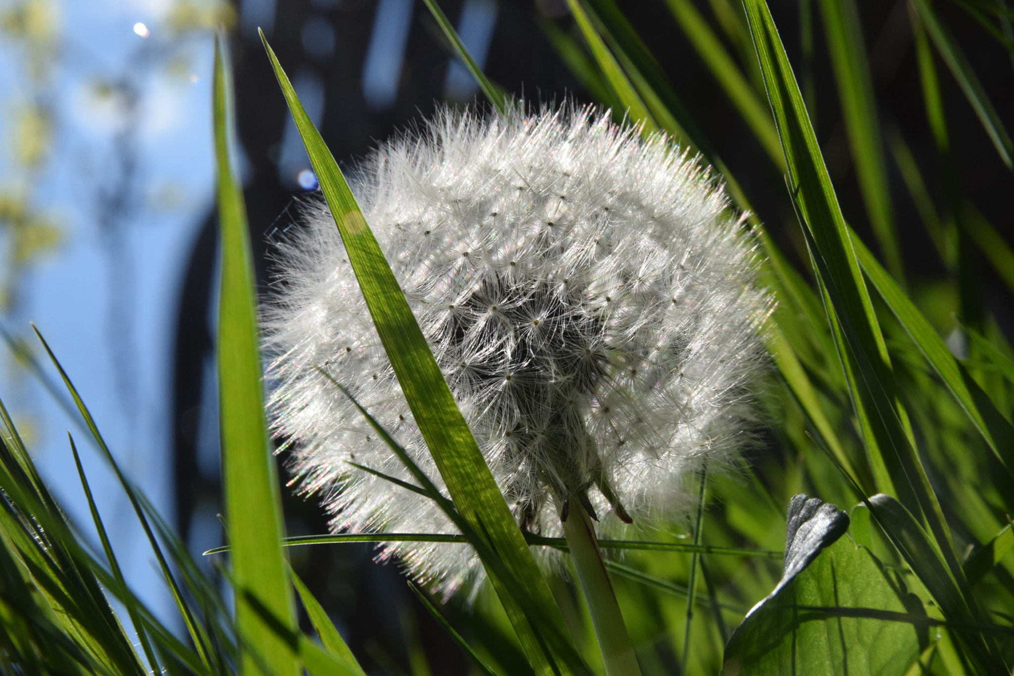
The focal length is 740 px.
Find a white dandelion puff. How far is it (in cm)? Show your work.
Pixel: (523, 324)
Edge pixels: (272, 393), (754, 264)
Size in pixels = sqrt((754 - 272)**2 + (393 - 264)**2) = 499 px
True size ~ 5.0 cm
Distance = focal length * true size / size in pixels = 740 * 5.0 / 499 = 7.4 cm
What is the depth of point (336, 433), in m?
0.075
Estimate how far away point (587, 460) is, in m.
0.068
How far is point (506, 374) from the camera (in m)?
0.072
